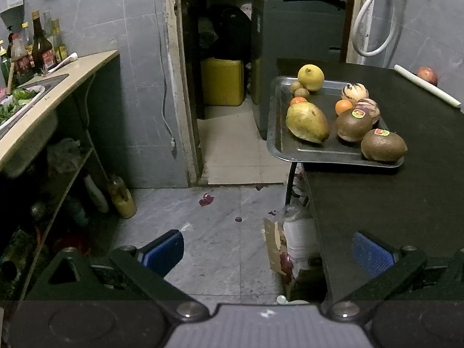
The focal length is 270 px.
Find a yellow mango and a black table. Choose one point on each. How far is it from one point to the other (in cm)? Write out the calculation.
Yellow mango: at (306, 121), depth ≈ 37.8 cm
Black table: at (444, 152), depth ≈ 41.1 cm
Gap in the image plane ≈ 27.0 cm
Depth gap = 41.1 − 37.8 = 3.3 cm
Total distance = √(gap in the image plane² + depth gap²) = √(27.0² + 3.3²) = 27.2 cm
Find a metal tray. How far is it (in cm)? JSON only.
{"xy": [301, 154], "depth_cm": 38.0}
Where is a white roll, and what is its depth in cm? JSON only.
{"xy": [429, 87], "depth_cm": 62.6}
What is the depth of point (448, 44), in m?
0.580
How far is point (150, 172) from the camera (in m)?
1.276
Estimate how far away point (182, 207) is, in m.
1.251
